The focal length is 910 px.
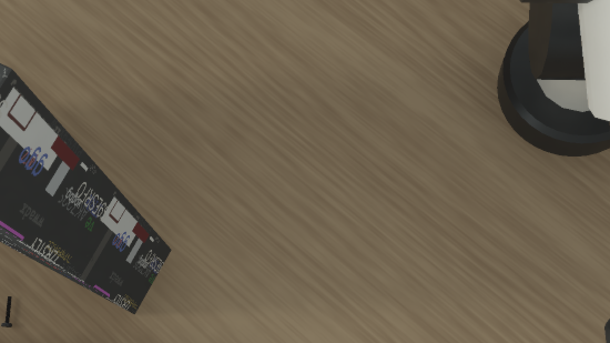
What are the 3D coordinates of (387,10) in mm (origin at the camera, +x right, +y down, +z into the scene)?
(60, -118, 674)

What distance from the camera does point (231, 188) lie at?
639 millimetres

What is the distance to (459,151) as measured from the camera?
63.8 centimetres

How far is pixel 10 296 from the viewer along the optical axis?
0.62 meters

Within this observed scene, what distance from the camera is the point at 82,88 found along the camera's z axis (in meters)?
0.67

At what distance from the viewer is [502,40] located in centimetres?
66.1

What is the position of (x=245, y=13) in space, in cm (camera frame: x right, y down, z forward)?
(-4.4, -11.7, 68.0)

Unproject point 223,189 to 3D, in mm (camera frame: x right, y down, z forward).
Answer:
(-58, 13, 639)

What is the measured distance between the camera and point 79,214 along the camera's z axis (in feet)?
1.49

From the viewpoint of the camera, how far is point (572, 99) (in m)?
0.59

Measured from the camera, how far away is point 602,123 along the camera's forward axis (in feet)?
1.97

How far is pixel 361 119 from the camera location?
2.130ft
